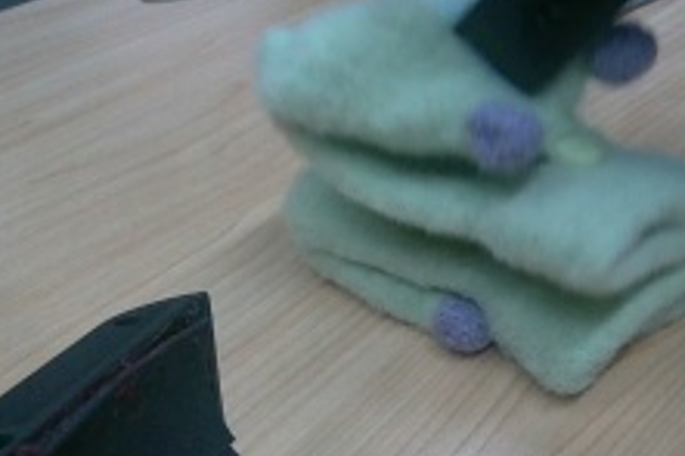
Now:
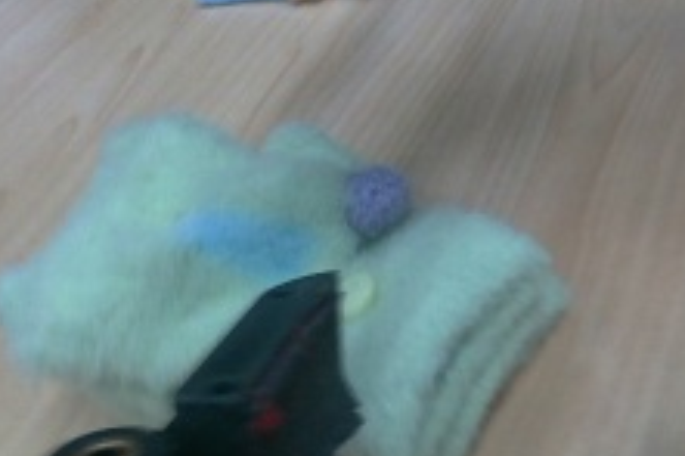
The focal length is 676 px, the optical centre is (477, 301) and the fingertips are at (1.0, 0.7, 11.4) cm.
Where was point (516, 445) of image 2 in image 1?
[648, 381]
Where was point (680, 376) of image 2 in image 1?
out of view
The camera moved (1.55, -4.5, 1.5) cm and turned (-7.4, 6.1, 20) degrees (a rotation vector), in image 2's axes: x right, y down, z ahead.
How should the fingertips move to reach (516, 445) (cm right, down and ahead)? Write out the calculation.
Match in image 1: (648, 381)
Lens distortion: small
Without the rotation = (648, 381) rotated by (7.4, -6.1, -20) degrees = (576, 245)
Parallax in y = 245 − 445 = -200 px
Pixels from centre = 245 − 301 = -56 px
Depth = (focal length × move down − pixels from centre × move ahead) ÷ parallax = (676 × (-4.5) − (-56) × 1.5) ÷ (-200) = (-3042 − (-84)) ÷ (-200) = -2958 ÷ (-200) = 14.8 cm
Right of the camera = (x − centre x) × depth ÷ focal length = (516 − 477) × 14.8 ÷ 676 = 0.9 cm
Down from the camera = (y − centre y) × depth ÷ focal length = (445 − 301) × 14.8 ÷ 676 = 3.2 cm
From the fingertips = (right, down, depth) − fingertips = (0.9, 3.2, 14.8) − (1.0, 0.7, 11.4) = (-0.1, 2.5, 3.4) cm
Between the fingers? no
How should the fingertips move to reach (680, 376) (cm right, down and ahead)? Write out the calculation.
Match in image 1: out of view, so can't triangulate
Depth by eye ≈ 14.9 cm
Right of the camera = (x − centre x) × depth ÷ focal length = (680 − 477) × 14.9 ÷ 676 = 4.5 cm
Down from the camera = (y − centre y) × depth ÷ focal length = (376 − 301) × 14.9 ÷ 676 = 1.7 cm
From the fingertips = (right, down, depth) − fingertips = (4.5, 1.7, 14.9) − (1.0, 0.7, 11.4) = (3.5, 1.0, 3.5) cm
Between the fingers? no
